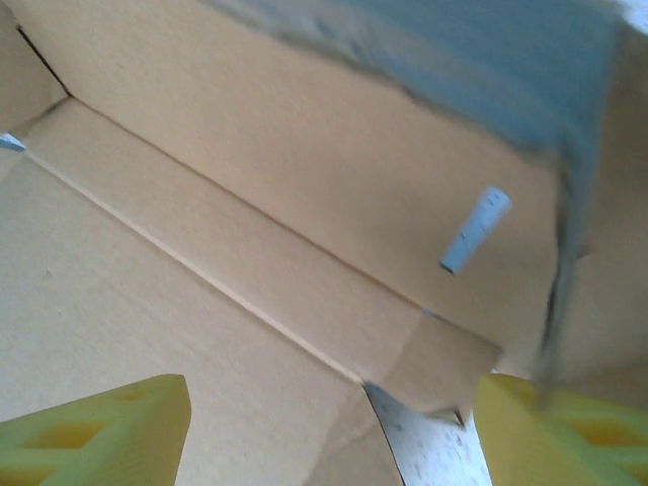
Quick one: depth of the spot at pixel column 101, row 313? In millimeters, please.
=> I'd say 233 millimeters.
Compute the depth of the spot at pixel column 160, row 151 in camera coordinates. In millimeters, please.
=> Looks like 257 millimeters.
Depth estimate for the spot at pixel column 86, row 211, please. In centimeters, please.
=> I'd estimate 25.1 centimeters.
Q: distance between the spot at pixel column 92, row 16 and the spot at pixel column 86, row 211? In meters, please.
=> 0.124 meters or so.
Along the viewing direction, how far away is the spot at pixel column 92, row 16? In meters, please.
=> I'd say 0.168 meters.
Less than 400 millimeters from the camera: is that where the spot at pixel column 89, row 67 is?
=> Yes
